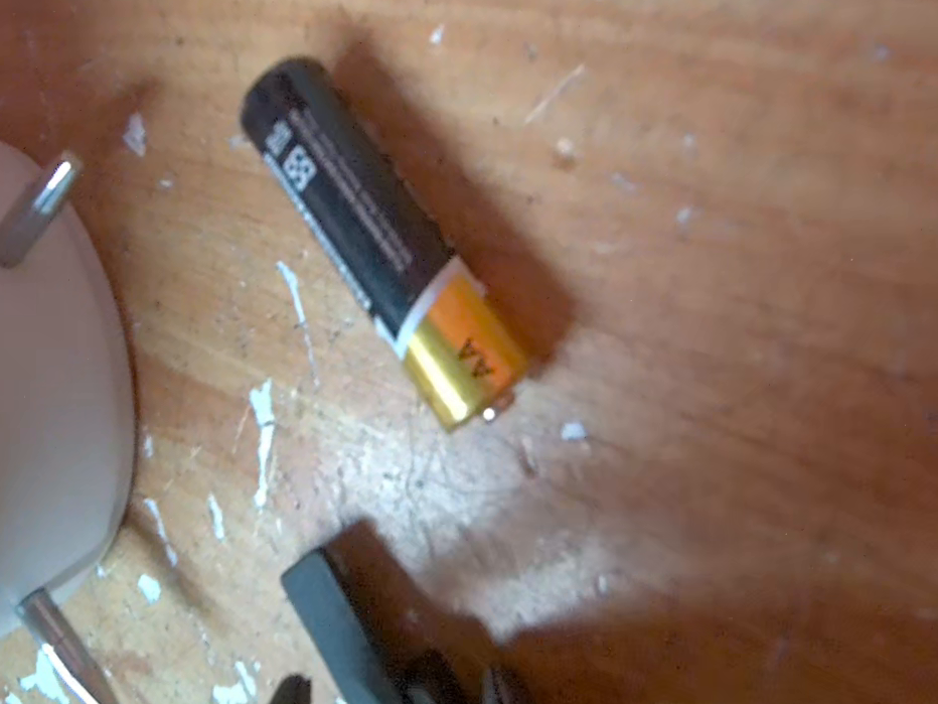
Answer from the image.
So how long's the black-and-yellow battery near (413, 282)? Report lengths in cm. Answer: 4.9 cm
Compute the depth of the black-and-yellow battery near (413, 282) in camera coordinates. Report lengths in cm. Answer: 8.0 cm
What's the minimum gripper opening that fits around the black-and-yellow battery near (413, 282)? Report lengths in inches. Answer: 0.5 in
